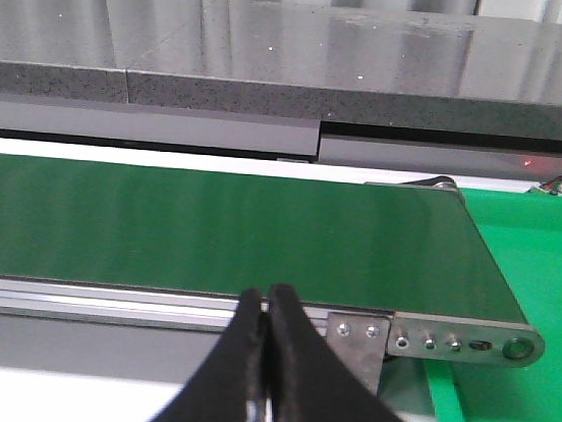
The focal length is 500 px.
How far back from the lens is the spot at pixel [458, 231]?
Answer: 0.36 meters
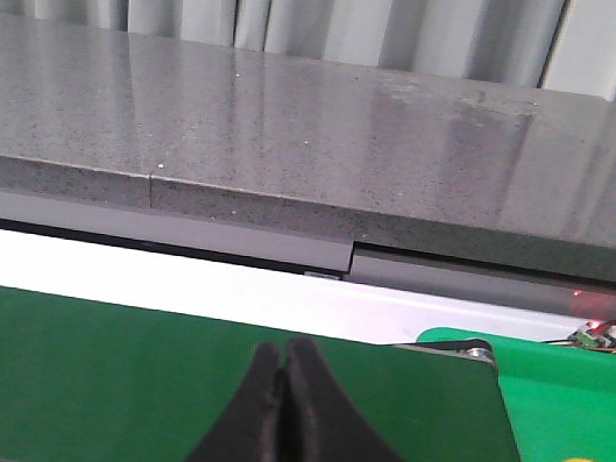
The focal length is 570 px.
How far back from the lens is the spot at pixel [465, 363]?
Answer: 0.44 meters
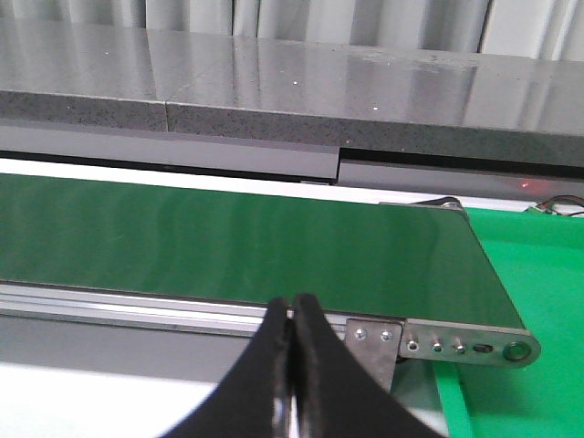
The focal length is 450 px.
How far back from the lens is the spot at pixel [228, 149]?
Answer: 0.59 meters
